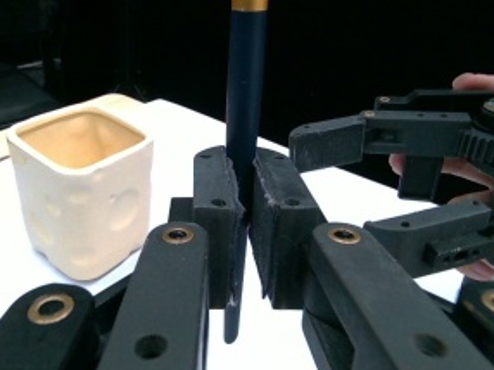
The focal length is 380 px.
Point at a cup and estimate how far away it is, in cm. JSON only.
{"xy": [80, 151], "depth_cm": 31.7}
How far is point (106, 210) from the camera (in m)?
0.259
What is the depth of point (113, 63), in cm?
134.5
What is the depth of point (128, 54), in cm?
129.4
